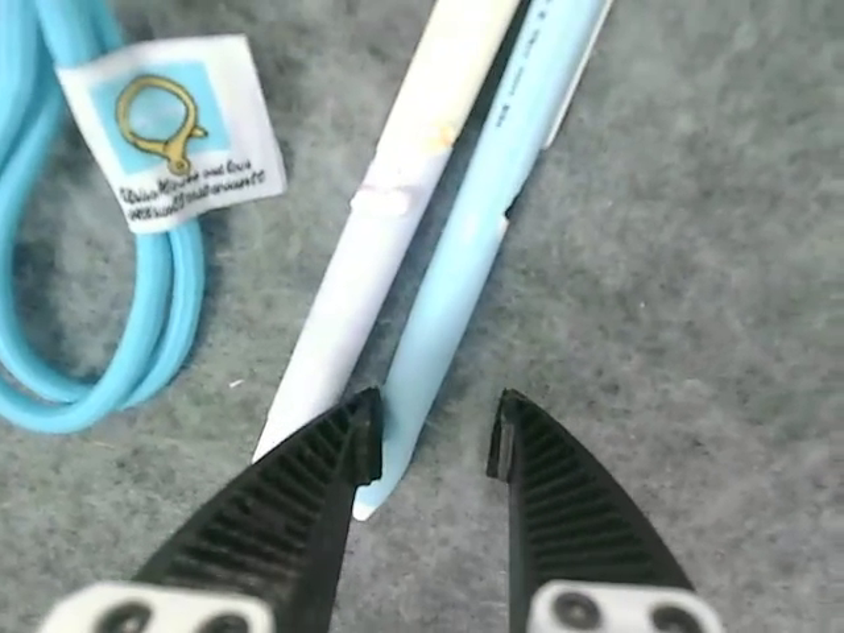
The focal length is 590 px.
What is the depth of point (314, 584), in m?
0.090
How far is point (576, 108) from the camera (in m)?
0.112
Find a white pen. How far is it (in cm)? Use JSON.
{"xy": [396, 226], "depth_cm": 11.7}
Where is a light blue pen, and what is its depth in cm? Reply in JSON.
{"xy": [487, 226], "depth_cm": 11.7}
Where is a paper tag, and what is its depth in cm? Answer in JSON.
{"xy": [172, 127], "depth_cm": 11.2}
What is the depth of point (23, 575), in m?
0.145
